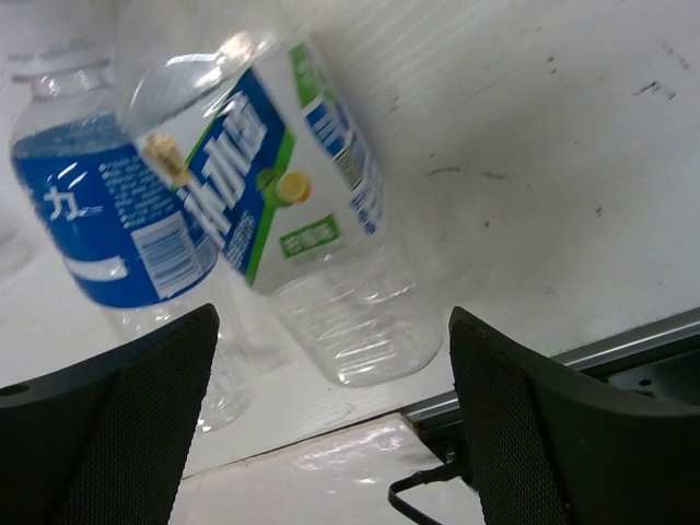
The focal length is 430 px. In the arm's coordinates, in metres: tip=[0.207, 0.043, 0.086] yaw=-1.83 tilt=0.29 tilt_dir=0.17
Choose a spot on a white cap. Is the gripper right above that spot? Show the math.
White cap: pixel (47, 35)
Spot straight below the gripper: (357, 210)
Error right in the image ≈ -0.100 m
Error up in the image ≈ 0.080 m
Image right, in the arm's axes = (cos(yaw), sin(yaw)) = (cos(-1.83), sin(-1.83)) = (-0.256, -0.967)
Image up, in the arm's axes = (-sin(yaw), cos(yaw)) = (0.967, -0.256)
Move = error right × image right + error up × image up = -0.100 × (-0.256, -0.967) + 0.080 × (0.967, -0.256) = (0.103, 0.076) m
Target = tip + move = (0.207, 0.043) + (0.103, 0.076) = (0.310, 0.119) m
Length of the move = √(0.103² + 0.076²) = 0.128 m
Lined up (within 0.02 m)? 0.128 ≥ 0.02, so no
